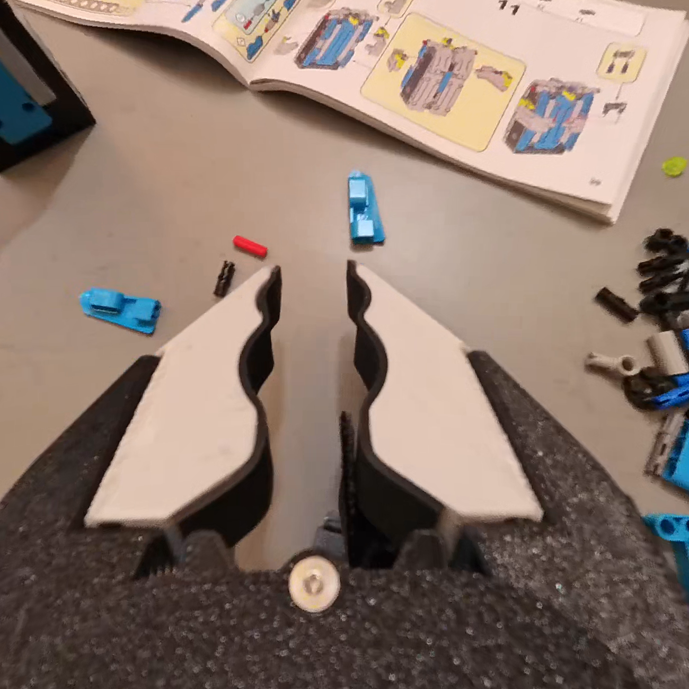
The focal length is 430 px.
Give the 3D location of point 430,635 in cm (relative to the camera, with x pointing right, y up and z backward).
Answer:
(0.9, -3.2, -5.1)

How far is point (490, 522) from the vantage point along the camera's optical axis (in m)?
0.066

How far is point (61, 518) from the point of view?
6.3cm

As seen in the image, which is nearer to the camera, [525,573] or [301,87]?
[525,573]

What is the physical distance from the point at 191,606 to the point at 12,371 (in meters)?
0.178

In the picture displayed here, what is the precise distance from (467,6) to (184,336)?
0.229 m

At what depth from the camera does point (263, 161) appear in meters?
0.200

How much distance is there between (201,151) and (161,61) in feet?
0.226

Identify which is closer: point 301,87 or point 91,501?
point 91,501

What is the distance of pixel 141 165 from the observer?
201 millimetres

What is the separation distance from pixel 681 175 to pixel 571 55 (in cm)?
7.8

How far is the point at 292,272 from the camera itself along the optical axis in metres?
0.186

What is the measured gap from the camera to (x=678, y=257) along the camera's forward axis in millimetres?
179

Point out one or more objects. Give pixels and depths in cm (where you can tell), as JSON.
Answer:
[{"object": "red pin", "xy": [249, 246], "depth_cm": 18.3}, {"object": "black pin", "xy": [224, 279]}, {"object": "open instruction booklet", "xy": [362, 23], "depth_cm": 20.1}]

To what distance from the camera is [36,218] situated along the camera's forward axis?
0.194m

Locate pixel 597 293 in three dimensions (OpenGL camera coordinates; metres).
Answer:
(0.101, 0.022, -0.178)

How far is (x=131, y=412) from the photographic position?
79mm
